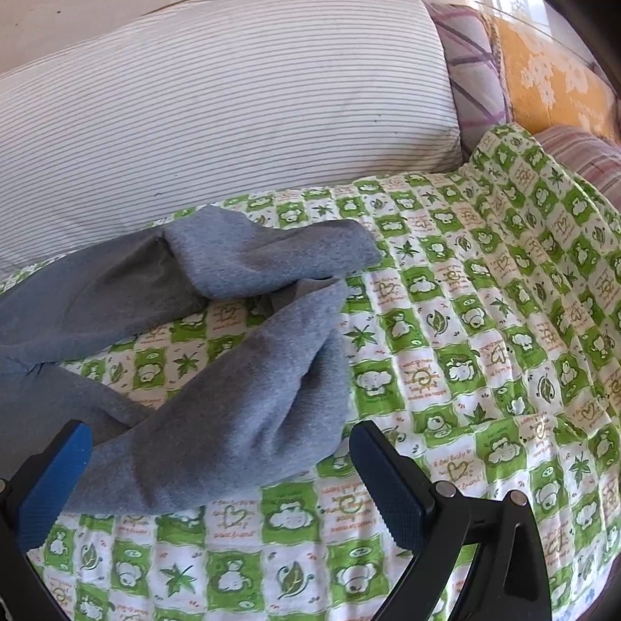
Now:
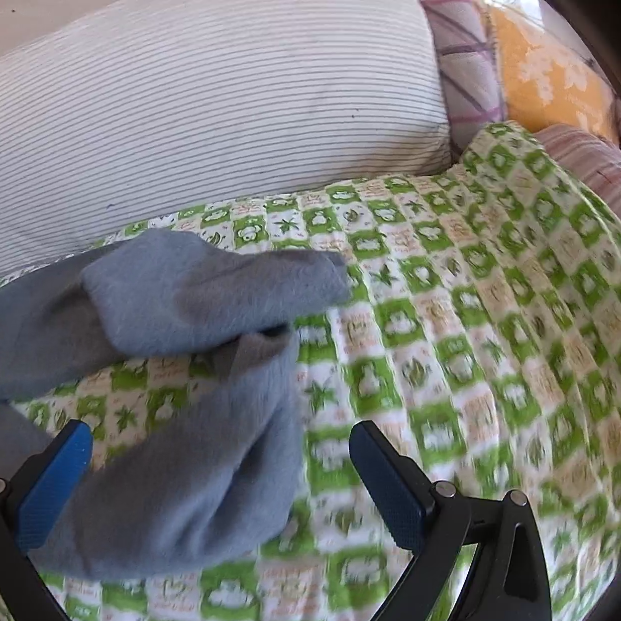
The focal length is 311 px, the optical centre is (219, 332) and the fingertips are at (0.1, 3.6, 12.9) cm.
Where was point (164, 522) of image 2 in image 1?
[231, 440]
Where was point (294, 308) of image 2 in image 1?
[338, 263]
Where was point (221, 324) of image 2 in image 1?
[283, 270]
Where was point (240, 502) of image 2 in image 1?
[304, 411]
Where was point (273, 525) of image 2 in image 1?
[331, 437]
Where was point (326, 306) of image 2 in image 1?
[361, 269]
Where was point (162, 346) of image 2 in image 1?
[234, 287]
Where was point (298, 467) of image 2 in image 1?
[348, 392]
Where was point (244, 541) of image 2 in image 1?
[309, 446]
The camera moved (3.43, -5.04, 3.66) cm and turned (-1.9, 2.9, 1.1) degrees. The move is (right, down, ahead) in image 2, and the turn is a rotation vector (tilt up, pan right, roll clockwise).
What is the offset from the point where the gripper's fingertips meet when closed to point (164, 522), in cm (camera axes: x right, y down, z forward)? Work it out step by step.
Same point in image 1: (231, 440)
Lens distortion: too large to triangulate
Depth by eye ≈ 13.7 cm
Right of the camera ≈ -2.9 cm
Down from the camera ≈ 9.8 cm
From the fingertips = (right, down, depth) - fingertips = (-2.9, 9.8, 13.7) - (0.1, 3.6, 12.9) = (-3.0, 6.2, 0.8) cm
Is that point where the fingertips would close? no
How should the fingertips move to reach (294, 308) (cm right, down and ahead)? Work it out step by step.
Same point in image 1: (338, 263)
Lens distortion: too large to triangulate
Depth by eye ≈ 20.4 cm
Right of the camera = (x - centre x) · depth / focal length = (294 - 219) · 20.4 / 311 = 4.9 cm
Down from the camera = (y - centre y) · depth / focal length = (308 - 332) · 20.4 / 311 = -1.6 cm
From the fingertips = (right, down, depth) - fingertips = (4.9, -1.6, 20.4) - (0.1, 3.6, 12.9) = (4.8, -5.2, 7.5) cm
Is that point where the fingertips would close? no
